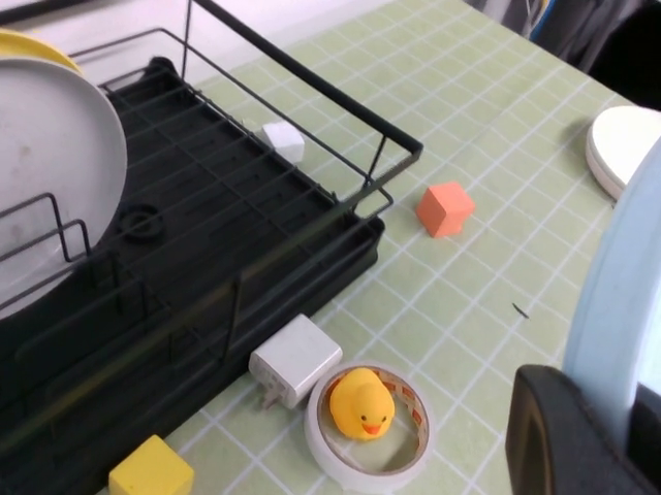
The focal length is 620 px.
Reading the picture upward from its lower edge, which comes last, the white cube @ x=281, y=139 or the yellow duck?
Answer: the white cube
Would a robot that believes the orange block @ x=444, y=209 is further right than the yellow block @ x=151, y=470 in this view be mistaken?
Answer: no
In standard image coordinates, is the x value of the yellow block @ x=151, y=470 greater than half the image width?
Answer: no
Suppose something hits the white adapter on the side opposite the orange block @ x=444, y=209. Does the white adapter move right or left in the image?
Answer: right
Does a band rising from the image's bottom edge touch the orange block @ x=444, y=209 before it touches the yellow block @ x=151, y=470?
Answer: no
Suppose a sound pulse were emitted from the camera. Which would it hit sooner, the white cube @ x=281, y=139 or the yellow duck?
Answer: the yellow duck
